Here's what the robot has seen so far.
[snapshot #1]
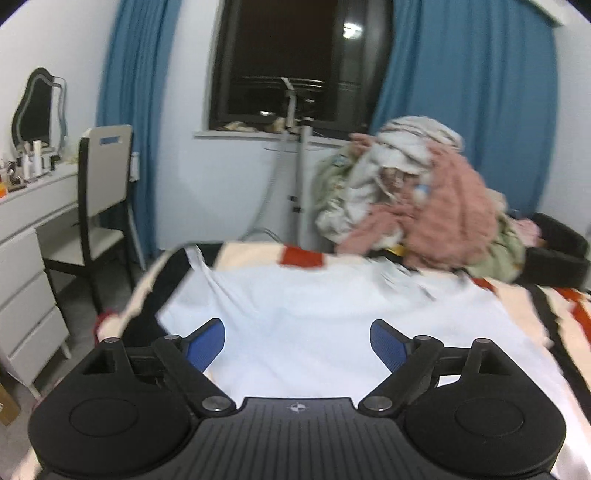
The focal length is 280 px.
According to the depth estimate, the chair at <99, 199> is 0.9 m from the camera.
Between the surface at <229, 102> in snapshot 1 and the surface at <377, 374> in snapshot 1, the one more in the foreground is the surface at <377, 374> in snapshot 1.
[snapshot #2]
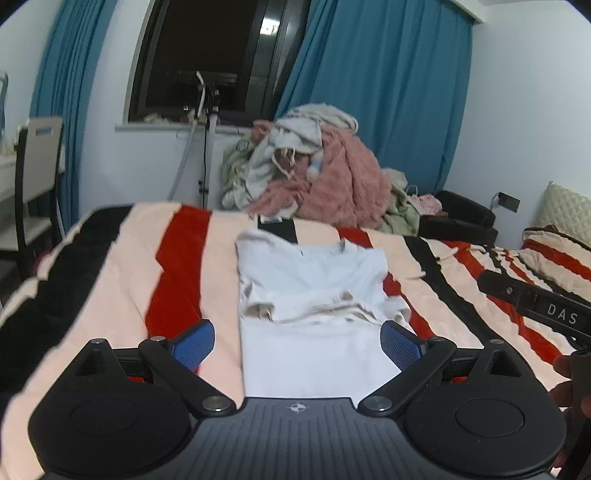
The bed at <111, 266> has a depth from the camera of 0.4 m.
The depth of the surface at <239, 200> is 1.3 m.
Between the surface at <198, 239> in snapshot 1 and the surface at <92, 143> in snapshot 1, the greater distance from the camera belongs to the surface at <198, 239> in snapshot 1.
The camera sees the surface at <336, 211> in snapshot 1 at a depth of 1.2 m.
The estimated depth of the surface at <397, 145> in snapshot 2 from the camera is 1.8 m.
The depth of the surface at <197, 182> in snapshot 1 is 1.6 m.
